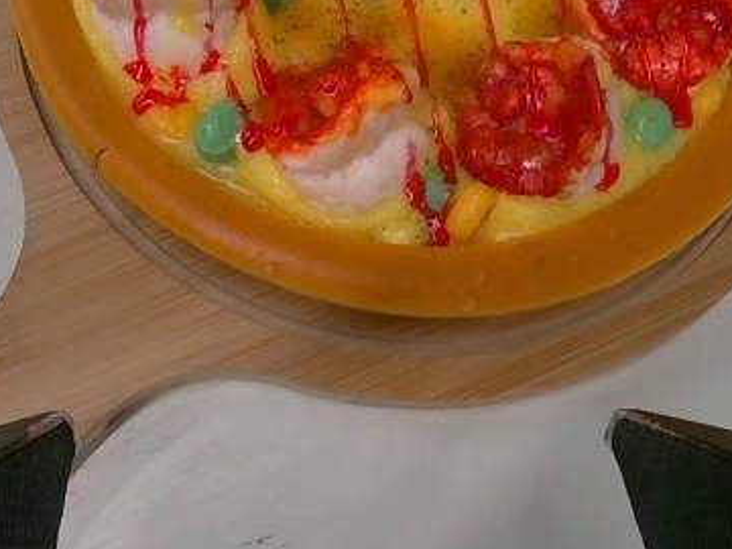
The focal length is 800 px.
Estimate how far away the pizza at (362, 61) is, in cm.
15.3
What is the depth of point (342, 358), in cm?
15.5
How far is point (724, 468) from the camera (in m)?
0.08
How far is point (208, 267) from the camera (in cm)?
15.5
